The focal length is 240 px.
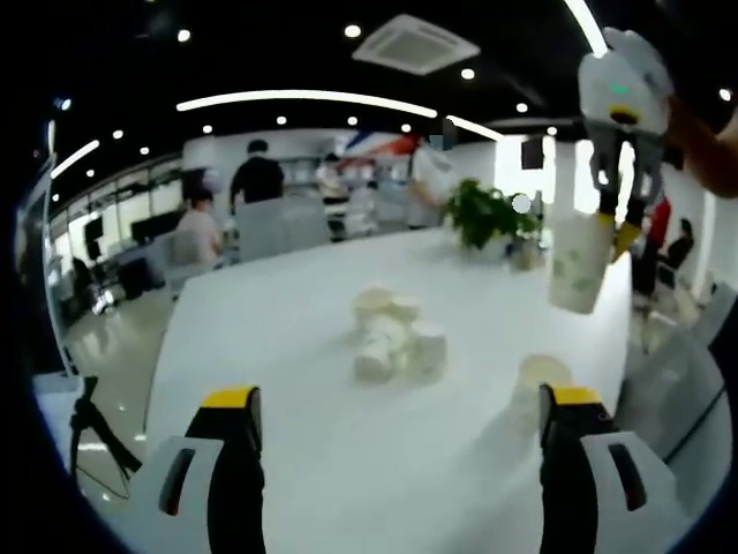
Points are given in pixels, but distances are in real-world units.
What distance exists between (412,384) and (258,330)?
0.344 m

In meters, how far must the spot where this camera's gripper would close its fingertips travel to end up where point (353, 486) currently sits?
0.178

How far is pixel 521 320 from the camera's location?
0.493 m

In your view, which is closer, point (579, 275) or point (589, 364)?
point (579, 275)

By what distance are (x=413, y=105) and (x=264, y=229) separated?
379.9 centimetres

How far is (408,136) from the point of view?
17.287 ft

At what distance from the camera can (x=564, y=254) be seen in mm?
182

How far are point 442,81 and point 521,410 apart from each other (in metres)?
4.291

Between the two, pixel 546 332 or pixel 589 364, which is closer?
pixel 589 364

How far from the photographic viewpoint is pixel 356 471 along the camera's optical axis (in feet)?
0.683

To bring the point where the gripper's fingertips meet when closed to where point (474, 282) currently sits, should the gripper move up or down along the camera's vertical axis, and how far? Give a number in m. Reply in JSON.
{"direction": "up", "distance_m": 0.056}

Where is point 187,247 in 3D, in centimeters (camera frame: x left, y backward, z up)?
(157.4, -135.4, 27.6)

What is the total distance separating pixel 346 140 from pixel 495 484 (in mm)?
5698

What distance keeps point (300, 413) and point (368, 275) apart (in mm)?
526

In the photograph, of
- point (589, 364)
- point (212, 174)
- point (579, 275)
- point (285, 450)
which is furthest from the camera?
point (212, 174)

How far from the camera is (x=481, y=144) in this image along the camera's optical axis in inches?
205.54

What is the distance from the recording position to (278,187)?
6.284ft

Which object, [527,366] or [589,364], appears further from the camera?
[589,364]

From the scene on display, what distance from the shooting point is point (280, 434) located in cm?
24.3

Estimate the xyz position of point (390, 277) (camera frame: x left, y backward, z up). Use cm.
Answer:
(1.4, -74.6, 1.9)

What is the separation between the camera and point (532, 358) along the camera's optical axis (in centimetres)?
25.9

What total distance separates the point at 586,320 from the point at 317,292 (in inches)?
27.85

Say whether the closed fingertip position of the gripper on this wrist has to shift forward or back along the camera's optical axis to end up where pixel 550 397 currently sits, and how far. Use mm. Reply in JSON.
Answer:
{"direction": "back", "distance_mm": 45}

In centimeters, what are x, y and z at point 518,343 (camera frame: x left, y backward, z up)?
(-23.5, -41.7, -11.3)

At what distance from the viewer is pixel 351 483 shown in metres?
0.194

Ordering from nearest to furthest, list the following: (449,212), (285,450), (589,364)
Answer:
1. (285,450)
2. (589,364)
3. (449,212)

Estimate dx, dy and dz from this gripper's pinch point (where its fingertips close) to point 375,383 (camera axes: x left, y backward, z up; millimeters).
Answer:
(26, -219, -97)
